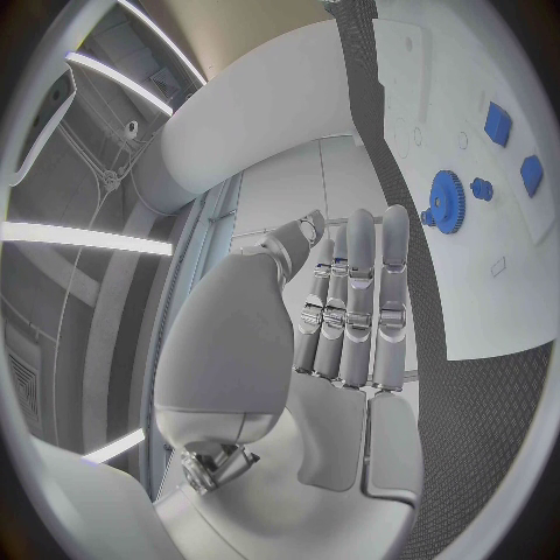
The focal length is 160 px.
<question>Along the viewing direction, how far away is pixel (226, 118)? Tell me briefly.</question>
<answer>The z-distance from the camera to pixel (226, 118) is 36.3in.</answer>
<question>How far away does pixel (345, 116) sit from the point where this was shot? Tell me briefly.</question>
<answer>Pixel (345, 116) lies at roughly 35.0in from the camera.</answer>
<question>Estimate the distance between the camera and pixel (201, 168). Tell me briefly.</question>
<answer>From the lens, pixel (201, 168) is about 50.2in away.</answer>
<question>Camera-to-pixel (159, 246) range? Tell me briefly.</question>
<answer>Pixel (159, 246) lies at roughly 45.8in from the camera.</answer>
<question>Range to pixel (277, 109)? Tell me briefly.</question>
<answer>The camera sees pixel (277, 109) at a depth of 35.1in.</answer>
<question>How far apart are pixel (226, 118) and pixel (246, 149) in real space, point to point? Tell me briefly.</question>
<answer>Pixel (226, 118) and pixel (246, 149) are 11.6in apart.</answer>
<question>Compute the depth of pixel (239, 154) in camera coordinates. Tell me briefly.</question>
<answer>Pixel (239, 154) lies at roughly 48.0in from the camera.</answer>
